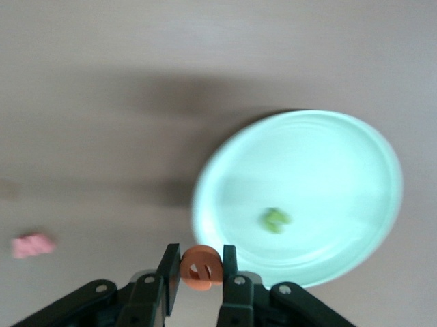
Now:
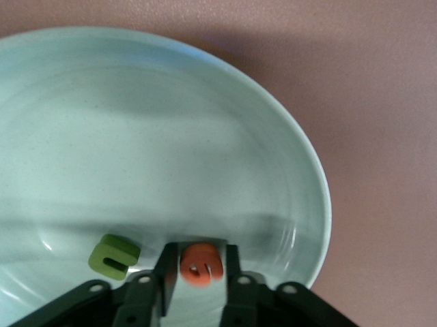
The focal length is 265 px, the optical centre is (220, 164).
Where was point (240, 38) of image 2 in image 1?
[354, 106]
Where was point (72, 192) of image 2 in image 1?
[261, 182]
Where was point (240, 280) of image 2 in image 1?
on the gripper
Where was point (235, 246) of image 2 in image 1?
on the gripper
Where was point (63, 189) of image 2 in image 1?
[257, 181]
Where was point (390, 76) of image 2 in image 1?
[423, 120]
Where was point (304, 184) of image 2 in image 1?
[383, 174]
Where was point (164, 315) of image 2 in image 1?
on the gripper
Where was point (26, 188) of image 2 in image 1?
[239, 180]
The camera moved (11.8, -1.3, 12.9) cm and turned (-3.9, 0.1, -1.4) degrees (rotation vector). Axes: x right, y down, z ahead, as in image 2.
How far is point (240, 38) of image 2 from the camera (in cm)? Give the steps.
In image 1: (354, 106)
Lens distortion: small
Corrected for the turn = (354, 106) rotated by (3.9, -0.1, 1.4) degrees = (357, 90)
Shift in x = 357 − 240 = 117 px
Pixels from centre = 357 − 220 = 137 px
Depth = (focal length × move right − pixels from centre × move ahead) ÷ shift = (265 × 11.8 − 137 × 12.9) ÷ 117 = (3127 − 1767.3) ÷ 117 = 1359.7 ÷ 117 = 11.6 cm
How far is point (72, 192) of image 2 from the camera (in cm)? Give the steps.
In image 1: (261, 182)
Lens distortion: small
Corrected for the turn = (261, 182) rotated by (3.9, -0.1, 1.4) degrees = (260, 165)
Shift in x = 260 − 72 = 188 px
Pixels from centre = 260 − 220 = 40 px
Depth = (focal length × move right − pixels from centre × move ahead) ÷ shift = (265 × 11.8 − 40 × 12.9) ÷ 188 = (3127 − 516) ÷ 188 = 2611 ÷ 188 = 13.9 cm
